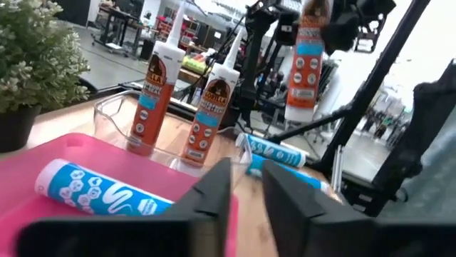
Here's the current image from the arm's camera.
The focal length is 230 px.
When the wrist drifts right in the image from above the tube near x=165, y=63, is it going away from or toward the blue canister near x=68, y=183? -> Away from.
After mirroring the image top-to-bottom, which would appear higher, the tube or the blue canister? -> The blue canister.
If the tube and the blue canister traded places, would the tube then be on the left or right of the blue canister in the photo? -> Left.
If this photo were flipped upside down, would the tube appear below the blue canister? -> Yes.
